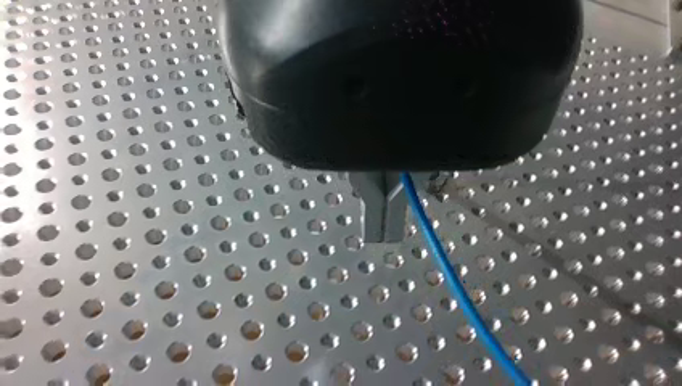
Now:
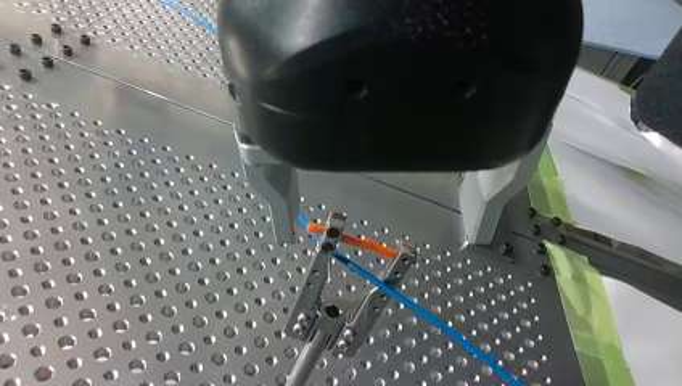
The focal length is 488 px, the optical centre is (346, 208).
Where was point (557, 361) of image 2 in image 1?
out of view
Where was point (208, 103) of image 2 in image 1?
out of view
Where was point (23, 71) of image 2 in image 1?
out of view
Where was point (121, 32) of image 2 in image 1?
out of view
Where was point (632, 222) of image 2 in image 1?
out of view
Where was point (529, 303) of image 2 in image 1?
out of view
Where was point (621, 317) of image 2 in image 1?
out of view
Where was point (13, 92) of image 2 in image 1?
out of view
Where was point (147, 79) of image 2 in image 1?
out of view
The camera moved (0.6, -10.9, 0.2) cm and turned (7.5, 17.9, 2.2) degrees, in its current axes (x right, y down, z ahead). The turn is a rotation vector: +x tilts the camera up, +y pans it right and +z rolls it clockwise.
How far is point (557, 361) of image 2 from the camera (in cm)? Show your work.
Same point in image 1: out of view, so can't triangulate
Depth by eye ~ 38.3 cm
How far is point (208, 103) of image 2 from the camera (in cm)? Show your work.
Same point in image 1: out of view, so can't triangulate
Depth by eye ~ 48.5 cm
